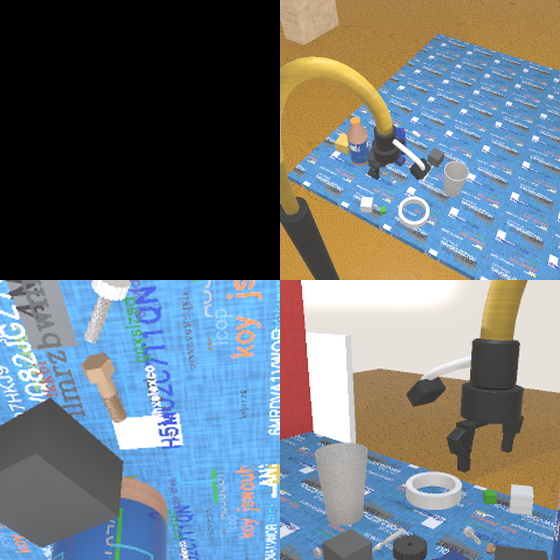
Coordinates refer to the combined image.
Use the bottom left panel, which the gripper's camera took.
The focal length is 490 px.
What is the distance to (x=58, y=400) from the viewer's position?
250 mm

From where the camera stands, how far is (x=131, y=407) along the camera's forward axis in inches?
9.91

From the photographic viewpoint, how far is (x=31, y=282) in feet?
0.667

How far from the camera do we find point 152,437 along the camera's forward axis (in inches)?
10.51

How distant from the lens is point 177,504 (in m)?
0.311

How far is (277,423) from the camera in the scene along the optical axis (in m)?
0.256

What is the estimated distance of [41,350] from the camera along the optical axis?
0.228 meters

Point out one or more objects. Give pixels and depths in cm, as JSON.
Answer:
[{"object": "bolt", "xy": [108, 289], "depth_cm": 18.8}, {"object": "block", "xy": [43, 476], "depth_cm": 23.5}]
